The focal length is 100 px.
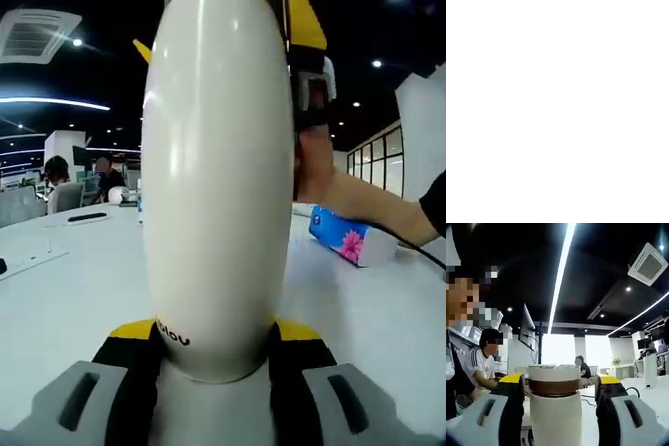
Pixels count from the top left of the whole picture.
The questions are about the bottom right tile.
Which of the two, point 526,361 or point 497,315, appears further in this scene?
point 526,361

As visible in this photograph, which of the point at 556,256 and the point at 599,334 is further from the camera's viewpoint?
the point at 599,334

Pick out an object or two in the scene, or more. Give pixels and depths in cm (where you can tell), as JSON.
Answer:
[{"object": "brown band", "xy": [554, 387]}, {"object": "white lid", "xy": [554, 372], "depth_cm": 8.8}]

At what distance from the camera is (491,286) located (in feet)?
7.12

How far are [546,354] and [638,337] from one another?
17.749ft

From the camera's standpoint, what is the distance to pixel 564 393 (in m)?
0.09

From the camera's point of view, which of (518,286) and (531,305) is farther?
(531,305)

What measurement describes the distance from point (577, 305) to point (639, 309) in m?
2.76

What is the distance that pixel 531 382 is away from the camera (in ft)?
0.31

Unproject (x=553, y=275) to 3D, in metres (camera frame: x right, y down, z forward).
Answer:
(-0.087, -1.420, 2.075)

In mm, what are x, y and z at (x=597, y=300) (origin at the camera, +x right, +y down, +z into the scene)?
(1316, -1112, 2892)

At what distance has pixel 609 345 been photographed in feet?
16.28

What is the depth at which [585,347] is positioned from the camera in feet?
15.83

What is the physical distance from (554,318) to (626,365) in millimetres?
3512

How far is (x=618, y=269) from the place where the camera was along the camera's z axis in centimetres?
165.6

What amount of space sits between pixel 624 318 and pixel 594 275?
2.96 m

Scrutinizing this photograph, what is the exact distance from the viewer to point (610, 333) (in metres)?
5.06

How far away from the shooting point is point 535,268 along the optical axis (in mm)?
1860
